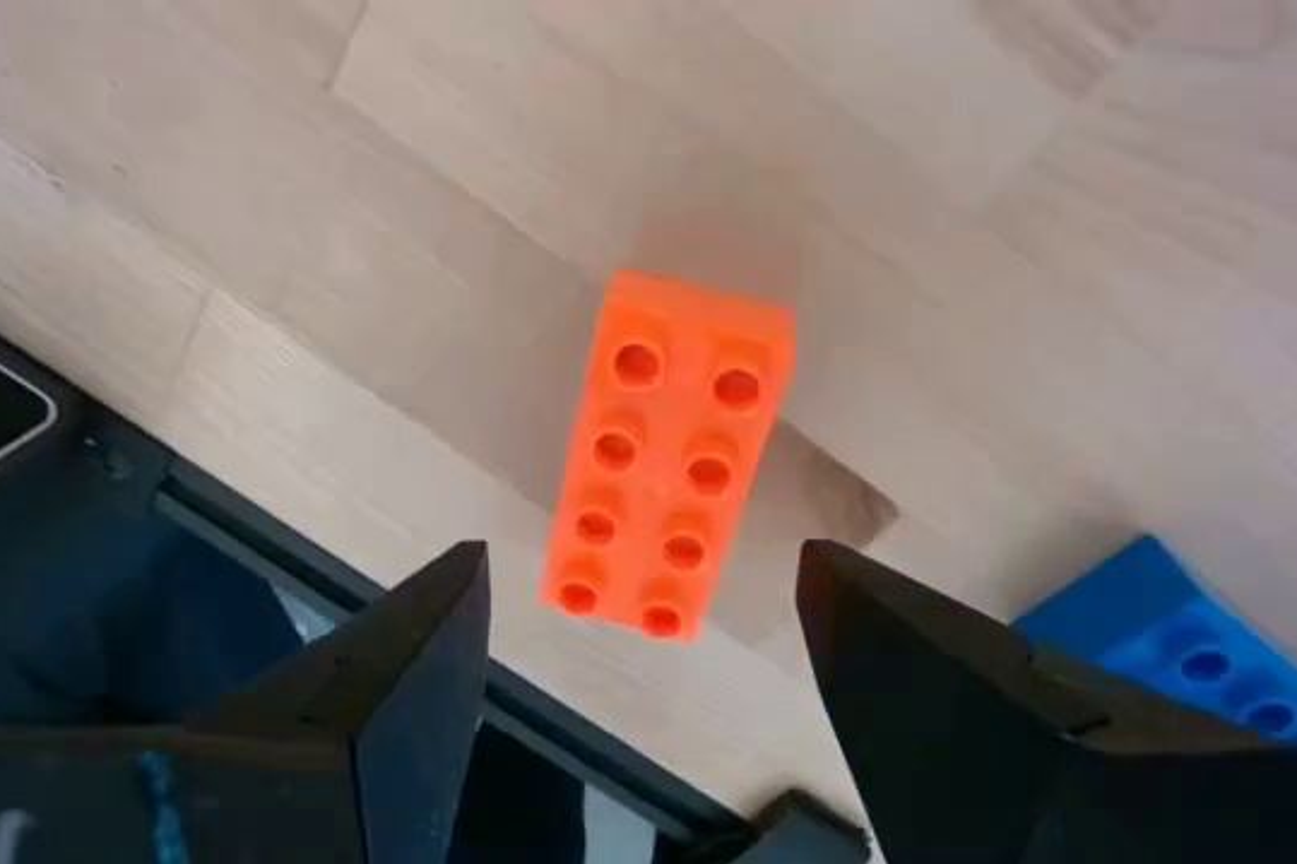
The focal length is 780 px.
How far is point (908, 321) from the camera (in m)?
0.139
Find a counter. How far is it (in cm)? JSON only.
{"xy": [951, 217], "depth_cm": 12.9}
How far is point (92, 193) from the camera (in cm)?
16.1
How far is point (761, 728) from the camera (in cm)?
19.2
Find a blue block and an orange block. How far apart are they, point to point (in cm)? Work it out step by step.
Blue block: at (1189, 651), depth ≈ 13.6 cm
Orange block: at (665, 453), depth ≈ 13.8 cm
Difference in the image plane ≈ 9.9 cm
Depth difference = 13.8 - 13.6 = 0.2 cm
Straight-line distance = sqrt(difference in the image plane^2 + depth difference^2) = sqrt(9.9^2 + 0.2^2) = 9.9 cm
